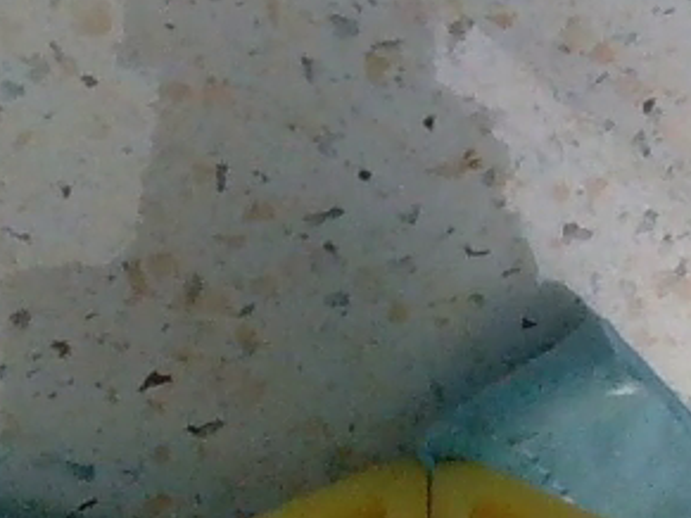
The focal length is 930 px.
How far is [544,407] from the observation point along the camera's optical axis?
0.089m

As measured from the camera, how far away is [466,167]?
8.9 cm

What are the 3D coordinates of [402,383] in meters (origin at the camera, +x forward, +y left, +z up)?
(0.094, -0.006, -0.012)

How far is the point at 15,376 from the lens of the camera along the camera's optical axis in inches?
3.58

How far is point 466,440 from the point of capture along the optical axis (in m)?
0.091

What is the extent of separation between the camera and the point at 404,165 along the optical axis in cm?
8.9

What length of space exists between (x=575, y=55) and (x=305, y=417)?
44mm

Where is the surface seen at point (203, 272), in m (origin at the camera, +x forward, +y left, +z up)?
(0.090, 0.013, -0.001)

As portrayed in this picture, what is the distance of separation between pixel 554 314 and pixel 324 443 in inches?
1.04

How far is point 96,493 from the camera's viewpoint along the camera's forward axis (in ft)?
0.309

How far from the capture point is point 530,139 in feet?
0.291

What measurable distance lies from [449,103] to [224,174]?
0.022m

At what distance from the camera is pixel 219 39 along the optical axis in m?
0.084

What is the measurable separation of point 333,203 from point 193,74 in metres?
0.018

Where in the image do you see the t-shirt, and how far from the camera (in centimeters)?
(666, 438), 9.0 centimeters
